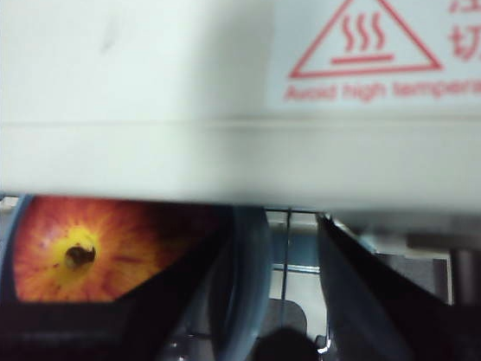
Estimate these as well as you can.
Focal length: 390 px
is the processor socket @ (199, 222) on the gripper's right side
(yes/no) No processor socket in view, so I can't say.
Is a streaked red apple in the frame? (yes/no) yes
